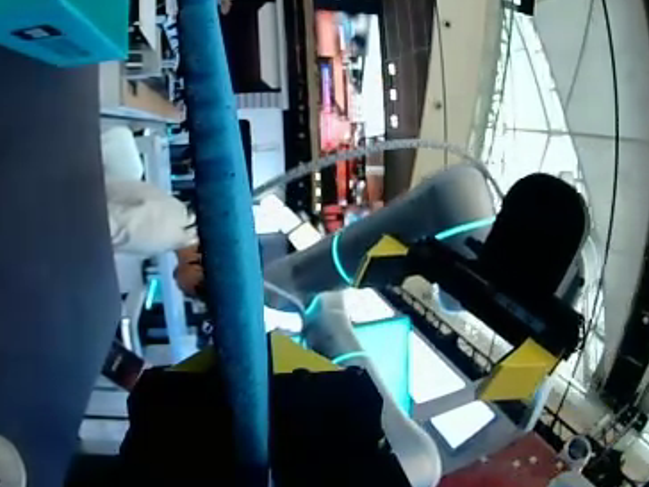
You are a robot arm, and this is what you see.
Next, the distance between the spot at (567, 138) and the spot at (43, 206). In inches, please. It comes to 232.4 inches.
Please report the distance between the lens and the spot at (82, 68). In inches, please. Roughly 25.0 inches.
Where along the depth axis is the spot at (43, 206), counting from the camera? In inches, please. The depth is 18.9 inches.
